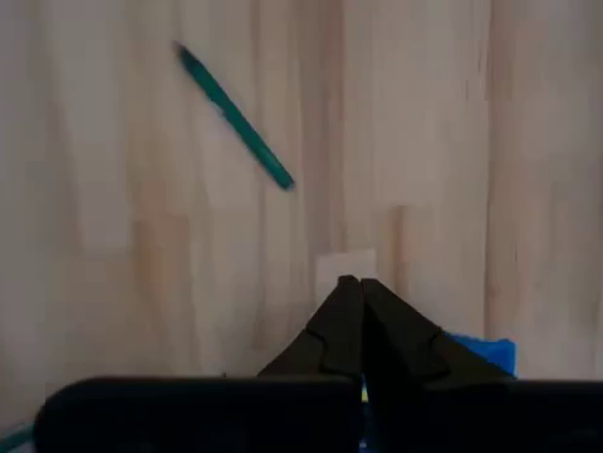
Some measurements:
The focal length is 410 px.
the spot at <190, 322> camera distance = 8.6 inches.
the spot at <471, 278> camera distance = 11.4 inches.
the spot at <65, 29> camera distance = 7.1 inches.
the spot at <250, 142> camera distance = 8.5 inches.
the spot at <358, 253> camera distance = 9.9 inches.
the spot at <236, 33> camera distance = 8.1 inches.
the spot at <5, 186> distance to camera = 7.1 inches.
